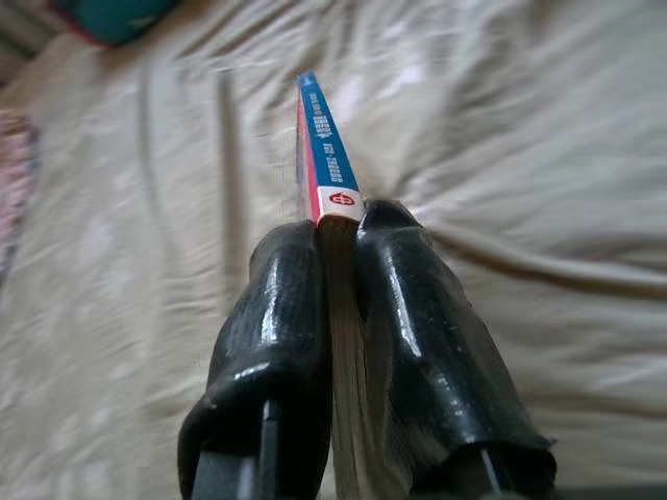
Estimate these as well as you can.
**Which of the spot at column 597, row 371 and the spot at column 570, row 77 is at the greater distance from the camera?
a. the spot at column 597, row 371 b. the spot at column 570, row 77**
b

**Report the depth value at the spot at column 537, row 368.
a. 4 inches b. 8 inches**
b

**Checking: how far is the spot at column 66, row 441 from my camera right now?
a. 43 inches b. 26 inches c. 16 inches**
c

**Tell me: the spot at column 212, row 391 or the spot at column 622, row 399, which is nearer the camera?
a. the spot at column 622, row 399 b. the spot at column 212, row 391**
b

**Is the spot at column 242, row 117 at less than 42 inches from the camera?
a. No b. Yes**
b

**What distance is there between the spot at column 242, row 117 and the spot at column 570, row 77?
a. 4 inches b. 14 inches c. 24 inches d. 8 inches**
b

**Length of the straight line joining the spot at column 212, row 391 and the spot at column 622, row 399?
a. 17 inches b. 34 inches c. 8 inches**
c

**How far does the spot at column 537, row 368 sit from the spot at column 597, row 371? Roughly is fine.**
1 inch

